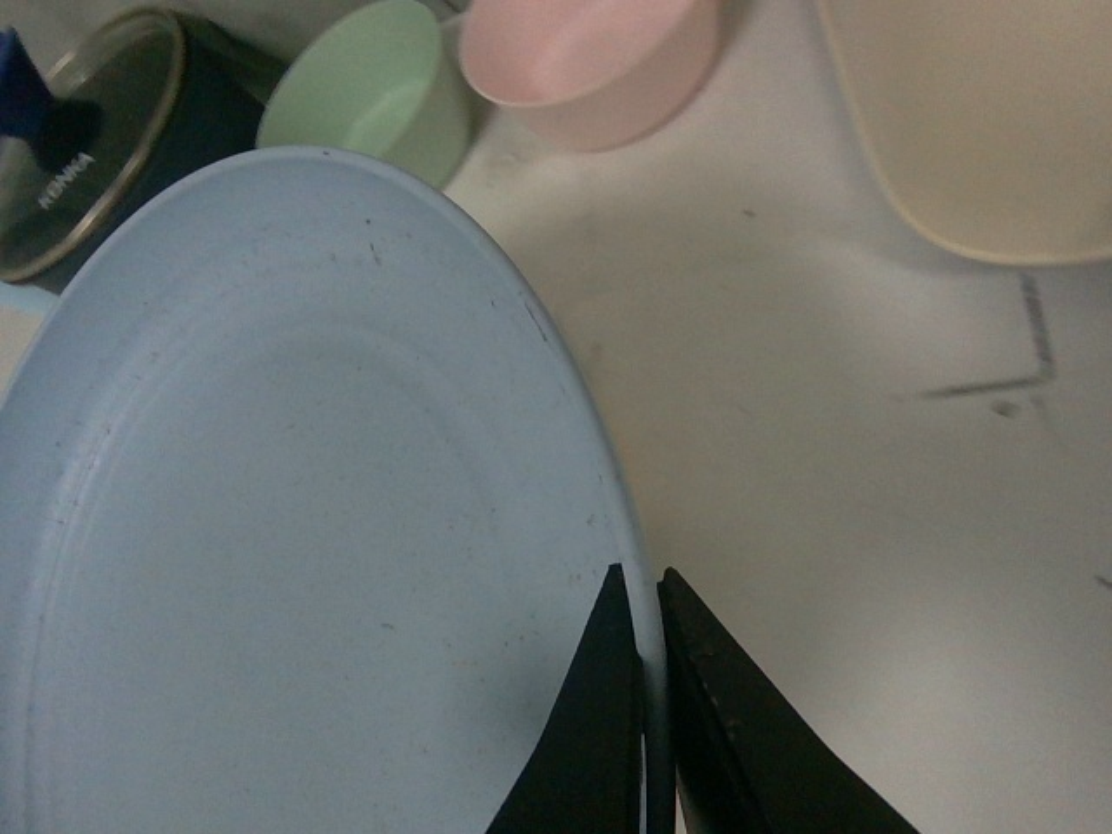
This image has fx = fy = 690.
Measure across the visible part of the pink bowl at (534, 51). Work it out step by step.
True size ≈ 10.4 cm
Opposite edges: (464, 75), (706, 75)
Size in the image = 706 - 464 = 242 px
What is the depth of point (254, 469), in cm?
16.4
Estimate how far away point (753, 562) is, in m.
0.218
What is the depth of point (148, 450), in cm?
18.7
